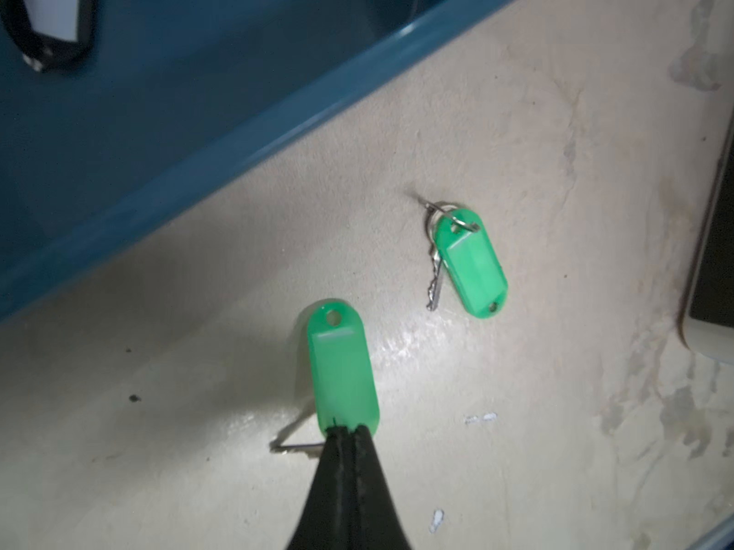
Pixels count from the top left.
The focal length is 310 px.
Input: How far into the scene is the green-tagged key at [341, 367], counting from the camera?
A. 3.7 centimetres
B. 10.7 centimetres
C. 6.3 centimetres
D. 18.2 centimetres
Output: B. 10.7 centimetres
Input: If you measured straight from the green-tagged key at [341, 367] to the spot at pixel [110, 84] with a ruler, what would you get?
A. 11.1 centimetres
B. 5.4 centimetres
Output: A. 11.1 centimetres
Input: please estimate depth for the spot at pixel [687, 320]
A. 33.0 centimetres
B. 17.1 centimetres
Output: B. 17.1 centimetres
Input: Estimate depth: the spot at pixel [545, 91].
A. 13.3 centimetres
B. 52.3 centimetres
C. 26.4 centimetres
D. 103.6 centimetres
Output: A. 13.3 centimetres
